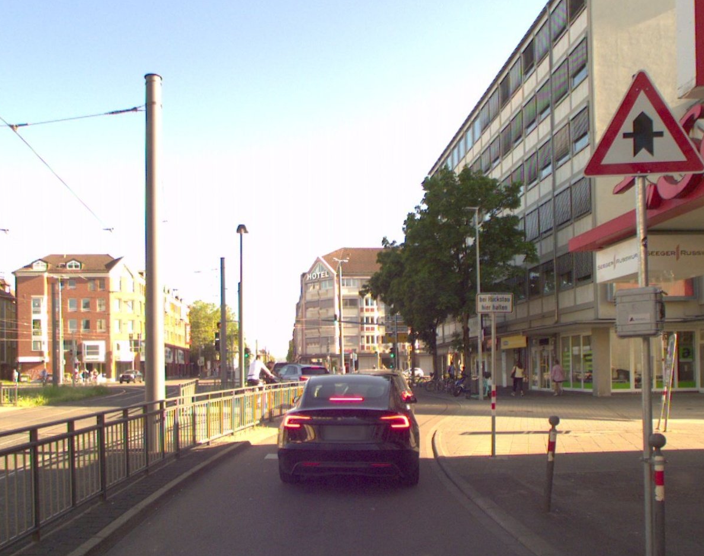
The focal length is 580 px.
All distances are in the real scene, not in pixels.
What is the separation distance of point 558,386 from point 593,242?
1967 centimetres

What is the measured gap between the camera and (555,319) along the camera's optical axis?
30.8 metres

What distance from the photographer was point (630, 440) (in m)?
11.1

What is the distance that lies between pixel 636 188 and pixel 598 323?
73.1ft

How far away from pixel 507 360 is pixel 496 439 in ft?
86.4

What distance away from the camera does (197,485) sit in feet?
23.0

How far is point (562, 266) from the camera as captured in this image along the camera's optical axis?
1198 inches

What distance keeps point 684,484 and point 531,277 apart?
27722 millimetres

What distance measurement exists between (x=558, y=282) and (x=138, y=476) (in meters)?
27.0

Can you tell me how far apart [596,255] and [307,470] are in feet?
19.5

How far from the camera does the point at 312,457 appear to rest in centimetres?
673

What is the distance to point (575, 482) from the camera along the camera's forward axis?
716 cm

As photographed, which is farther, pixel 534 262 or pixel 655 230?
pixel 534 262

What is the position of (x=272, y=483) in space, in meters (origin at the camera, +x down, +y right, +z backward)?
(2.53, -1.01, -6.81)

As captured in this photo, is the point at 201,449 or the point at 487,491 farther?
the point at 201,449

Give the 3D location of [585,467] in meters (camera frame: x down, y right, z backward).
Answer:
(2.68, 3.28, -8.22)

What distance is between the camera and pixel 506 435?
12056 mm

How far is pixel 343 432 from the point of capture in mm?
6783

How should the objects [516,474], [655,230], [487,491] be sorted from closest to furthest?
[487,491] → [516,474] → [655,230]

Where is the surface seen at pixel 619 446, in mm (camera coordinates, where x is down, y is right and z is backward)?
(2977, 4667, -10307)

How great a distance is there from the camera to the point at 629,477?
7.37 meters

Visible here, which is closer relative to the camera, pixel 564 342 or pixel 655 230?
pixel 655 230

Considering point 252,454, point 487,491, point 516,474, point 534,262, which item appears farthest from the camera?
point 534,262
